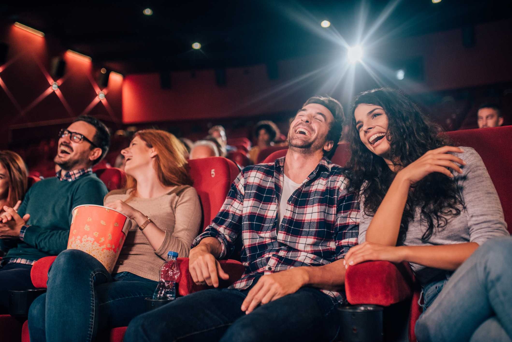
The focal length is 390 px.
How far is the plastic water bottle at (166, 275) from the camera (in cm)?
118.3
